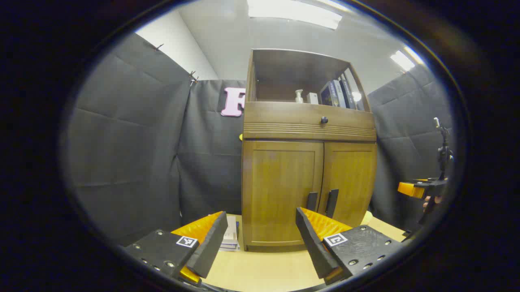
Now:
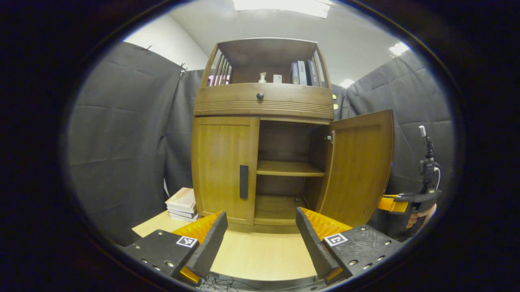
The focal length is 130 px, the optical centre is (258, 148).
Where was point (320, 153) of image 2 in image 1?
hidden
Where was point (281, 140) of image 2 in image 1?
hidden
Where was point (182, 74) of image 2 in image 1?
[192, 83]
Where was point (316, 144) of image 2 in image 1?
hidden
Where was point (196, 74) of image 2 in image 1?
[210, 85]
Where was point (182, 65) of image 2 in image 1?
[192, 73]
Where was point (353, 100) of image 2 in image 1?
hidden
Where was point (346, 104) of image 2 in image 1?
hidden
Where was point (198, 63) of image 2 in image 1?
[204, 75]
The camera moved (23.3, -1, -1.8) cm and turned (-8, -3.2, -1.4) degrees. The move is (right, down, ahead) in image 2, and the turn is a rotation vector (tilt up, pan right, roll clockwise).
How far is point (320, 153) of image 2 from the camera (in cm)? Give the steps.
In image 1: hidden, so can't triangulate
Depth ≈ 56.2 cm
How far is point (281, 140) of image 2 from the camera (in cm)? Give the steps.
In image 1: hidden, so can't triangulate
Depth ≈ 82.9 cm
